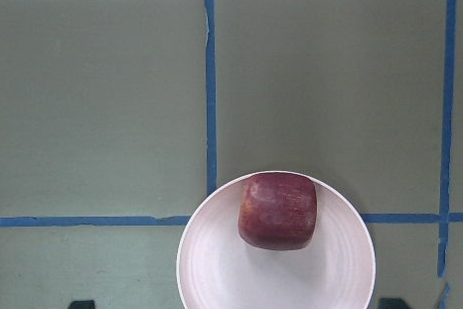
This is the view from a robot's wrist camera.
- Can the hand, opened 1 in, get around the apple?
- No.
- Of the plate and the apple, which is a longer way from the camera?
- The plate.
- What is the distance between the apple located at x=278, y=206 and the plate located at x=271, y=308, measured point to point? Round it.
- 5 in.
